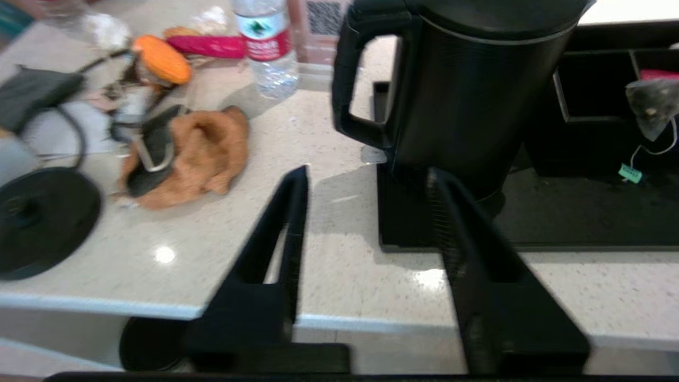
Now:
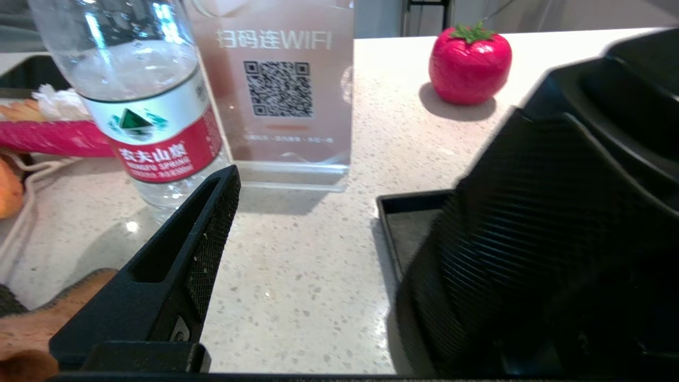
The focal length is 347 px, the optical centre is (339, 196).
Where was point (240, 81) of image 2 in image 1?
[304, 13]
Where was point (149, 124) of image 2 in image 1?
[263, 28]
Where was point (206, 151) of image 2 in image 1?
[286, 47]
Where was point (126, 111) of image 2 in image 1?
[253, 21]
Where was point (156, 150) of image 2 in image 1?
[264, 43]
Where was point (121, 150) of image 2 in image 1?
[248, 42]
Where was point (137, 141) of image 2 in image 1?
[256, 37]
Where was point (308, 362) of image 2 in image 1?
[325, 149]
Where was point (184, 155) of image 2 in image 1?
[277, 47]
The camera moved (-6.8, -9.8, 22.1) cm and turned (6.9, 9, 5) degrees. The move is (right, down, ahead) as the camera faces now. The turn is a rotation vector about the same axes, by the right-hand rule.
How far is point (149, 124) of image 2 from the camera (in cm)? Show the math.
In image 1: (263, 28)
Lens distortion: small
With the camera's turn undone = (263, 28) rotated by (-6.9, -9, -5) degrees = (196, 80)
Shift in x = 196 - 149 = 47 px
Pixels from centre = 196 - 339 = -143 px
Depth = (focal length * move right - pixels from centre * move ahead) / shift = (347 * (-6.8) - (-143) * 22.1) / 47 = (-2359.6 - (-3160.3)) / 47 = 800.7 / 47 = 17.0 cm
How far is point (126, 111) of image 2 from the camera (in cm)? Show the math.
In image 1: (253, 21)
Lens distortion: small
With the camera's turn undone = (253, 21) rotated by (-6.9, -9, -5) degrees = (185, 73)
Shift in x = 185 - 126 = 59 px
Pixels from centre = 185 - 339 = -154 px
Depth = (focal length * move right - pixels from centre * move ahead) / shift = (347 * (-6.8) - (-154) * 22.1) / 59 = (-2359.6 - (-3403.4)) / 59 = 1043.8 / 59 = 17.7 cm
